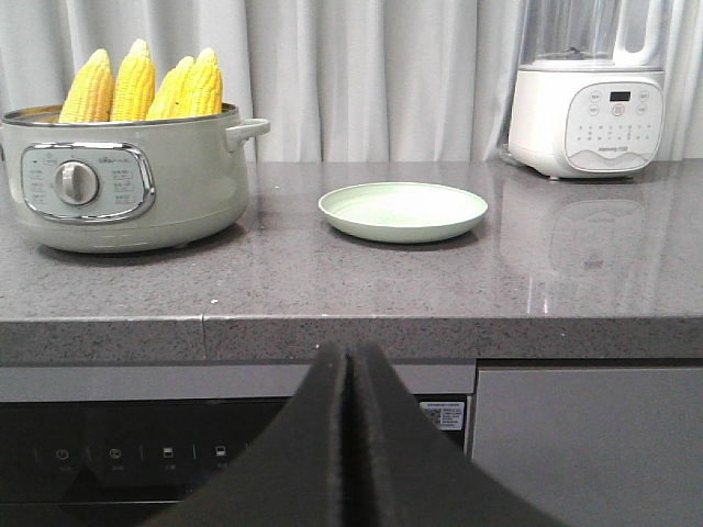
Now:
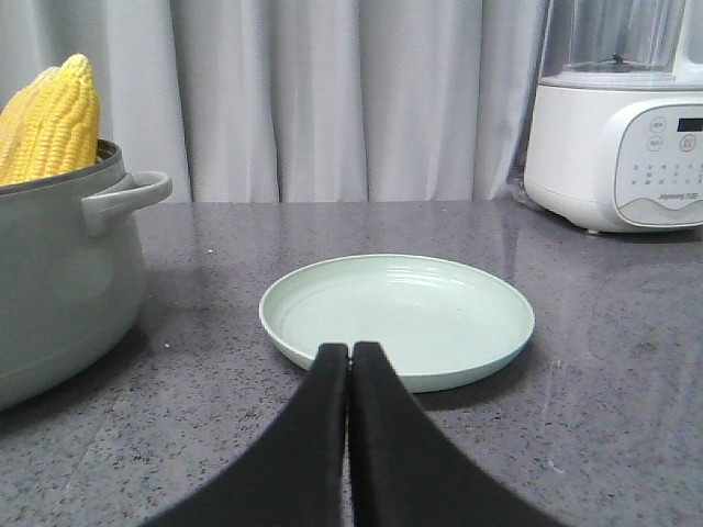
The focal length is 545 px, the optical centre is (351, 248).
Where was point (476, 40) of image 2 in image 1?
[472, 36]
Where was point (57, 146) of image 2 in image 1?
[203, 102]
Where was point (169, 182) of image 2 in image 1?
[270, 123]
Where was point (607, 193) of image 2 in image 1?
[561, 147]
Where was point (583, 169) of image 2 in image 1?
[545, 131]
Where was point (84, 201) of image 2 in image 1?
[226, 130]
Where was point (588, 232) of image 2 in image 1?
[550, 178]
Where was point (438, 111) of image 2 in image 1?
[443, 91]
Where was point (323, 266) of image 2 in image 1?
[357, 188]
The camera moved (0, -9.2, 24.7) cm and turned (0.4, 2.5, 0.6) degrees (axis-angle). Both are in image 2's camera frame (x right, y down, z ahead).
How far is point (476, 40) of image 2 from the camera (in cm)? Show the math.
In image 1: (472, 36)
Lens distortion: small
With the camera's turn undone = (472, 36) rotated by (-0.4, -2.5, -0.6) degrees = (445, 41)
Disparity in x = 445 - 476 = -31 px
Pixels from centre = 445 - 351 = 94 px
Depth = (focal length * move right - pixels from centre * move ahead) / disparity = (545 * 0 - 94 * 24.7) / (-31) = (0 - 2321.8) / (-31) = -2321.8 / (-31) = 74.9 cm
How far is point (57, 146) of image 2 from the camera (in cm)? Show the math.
In image 1: (203, 102)
Lens distortion: small
With the camera's turn undone = (203, 102) rotated by (-0.4, -2.5, -0.6) degrees = (176, 106)
Disparity in x = 176 - 57 = 119 px
Pixels from centre = 176 - 351 = -175 px
Depth = (focal length * move right - pixels from centre * move ahead) / disparity = (545 * 0 - (-175) * 24.7) / 119 = (0 - (-4322.5)) / 119 = 4322.5 / 119 = 36.3 cm
